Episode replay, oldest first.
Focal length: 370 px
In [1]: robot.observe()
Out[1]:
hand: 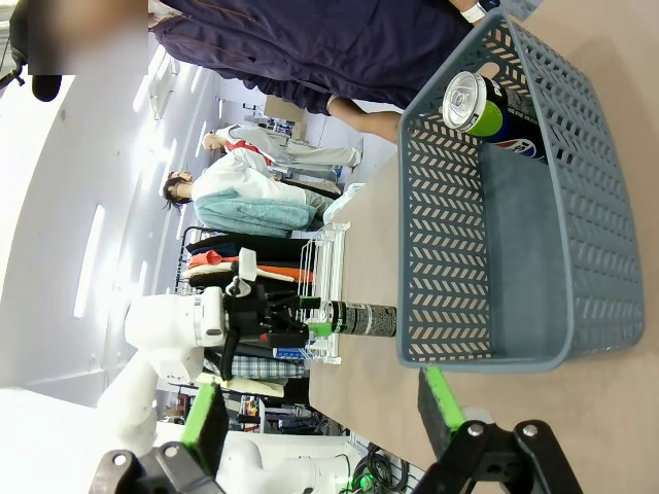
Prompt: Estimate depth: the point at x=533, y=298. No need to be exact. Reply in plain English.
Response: The estimated depth of the point at x=533, y=298 from the camera is 37 centimetres.

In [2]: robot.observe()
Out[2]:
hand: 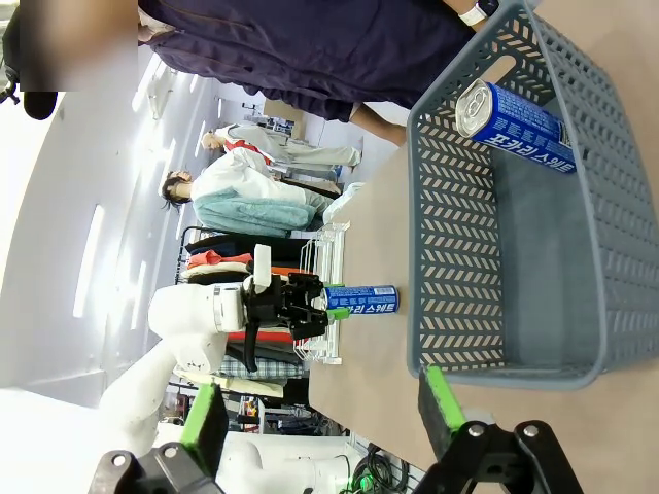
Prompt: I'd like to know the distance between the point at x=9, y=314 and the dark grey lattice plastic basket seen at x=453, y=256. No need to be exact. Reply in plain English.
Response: Taking depth into account, the point at x=9, y=314 and the dark grey lattice plastic basket seen at x=453, y=256 are 314 centimetres apart.

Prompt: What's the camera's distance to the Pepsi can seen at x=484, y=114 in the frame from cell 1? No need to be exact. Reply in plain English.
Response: The distance from the camera to the Pepsi can seen at x=484, y=114 in the frame from cell 1 is 30 centimetres.

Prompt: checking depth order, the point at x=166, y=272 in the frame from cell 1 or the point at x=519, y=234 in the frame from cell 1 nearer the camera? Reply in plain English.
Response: Depth-wise, of the point at x=166, y=272 in the frame from cell 1 and the point at x=519, y=234 in the frame from cell 1, the nearer is the point at x=519, y=234 in the frame from cell 1.

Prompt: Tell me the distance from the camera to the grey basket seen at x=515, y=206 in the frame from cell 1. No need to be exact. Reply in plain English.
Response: The camera is separated from the grey basket seen at x=515, y=206 in the frame from cell 1 by 42 centimetres.

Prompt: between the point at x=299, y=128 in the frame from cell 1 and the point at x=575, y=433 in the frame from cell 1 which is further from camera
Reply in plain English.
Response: Of the pair the point at x=299, y=128 in the frame from cell 1 and the point at x=575, y=433 in the frame from cell 1, the one farther out is the point at x=299, y=128 in the frame from cell 1.

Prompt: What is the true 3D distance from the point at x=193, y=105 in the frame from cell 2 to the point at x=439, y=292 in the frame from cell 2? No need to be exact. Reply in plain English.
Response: The direct distance between the point at x=193, y=105 in the frame from cell 2 and the point at x=439, y=292 in the frame from cell 2 works out to 584 centimetres.

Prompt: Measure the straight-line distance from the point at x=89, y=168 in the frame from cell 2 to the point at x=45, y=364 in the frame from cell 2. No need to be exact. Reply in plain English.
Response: distance from the point at x=89, y=168 in the frame from cell 2 to the point at x=45, y=364 in the frame from cell 2 is roughly 191 centimetres

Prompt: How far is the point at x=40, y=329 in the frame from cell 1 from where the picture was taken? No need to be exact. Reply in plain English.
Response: Relative to the camera, the point at x=40, y=329 in the frame from cell 1 sits at a depth of 250 centimetres.

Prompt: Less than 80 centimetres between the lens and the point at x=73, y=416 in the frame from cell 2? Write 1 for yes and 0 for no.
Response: 0

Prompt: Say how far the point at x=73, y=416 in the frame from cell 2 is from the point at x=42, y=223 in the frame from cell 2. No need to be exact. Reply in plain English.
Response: The real-world distance between the point at x=73, y=416 in the frame from cell 2 and the point at x=42, y=223 in the frame from cell 2 is approximately 168 centimetres.

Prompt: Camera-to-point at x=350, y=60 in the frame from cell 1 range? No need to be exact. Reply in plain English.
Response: The point at x=350, y=60 in the frame from cell 1 lies at roughly 65 centimetres from the camera.

